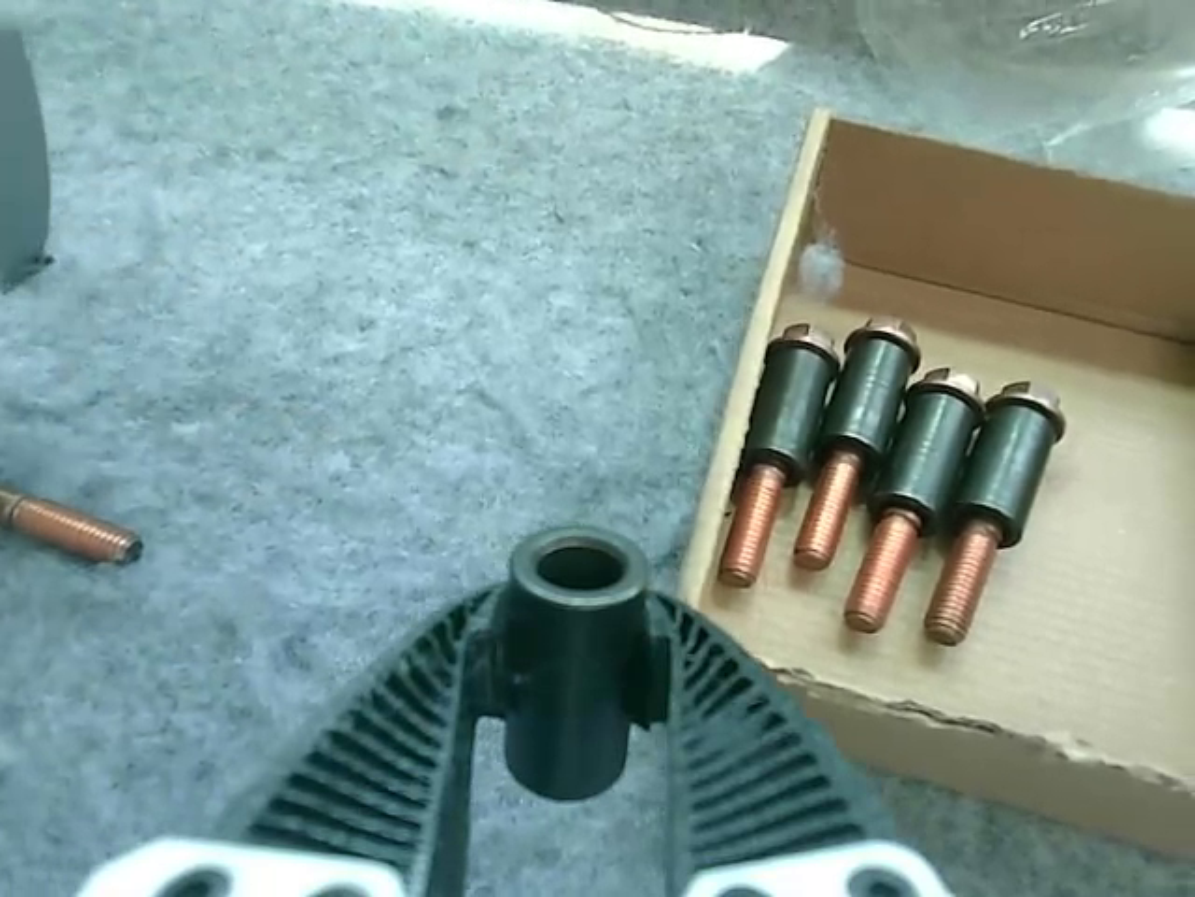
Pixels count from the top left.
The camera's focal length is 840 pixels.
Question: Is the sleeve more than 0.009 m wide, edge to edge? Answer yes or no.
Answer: yes

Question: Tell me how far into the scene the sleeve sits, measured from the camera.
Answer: 0.110 m

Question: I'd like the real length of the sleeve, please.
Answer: 0.039 m

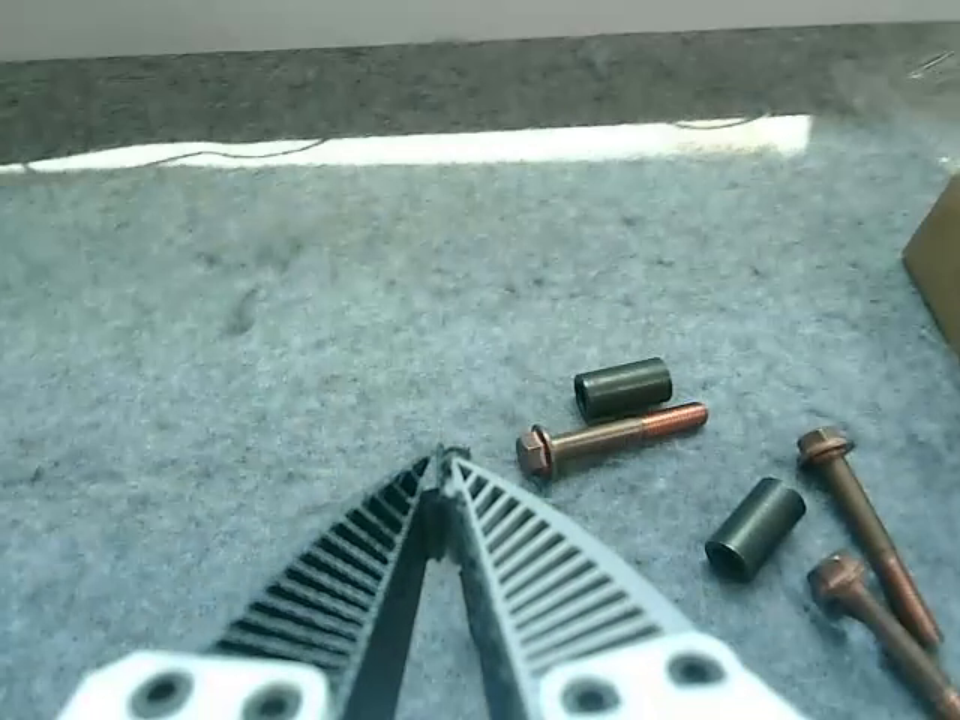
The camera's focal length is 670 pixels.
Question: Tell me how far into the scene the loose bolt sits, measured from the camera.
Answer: 0.250 m

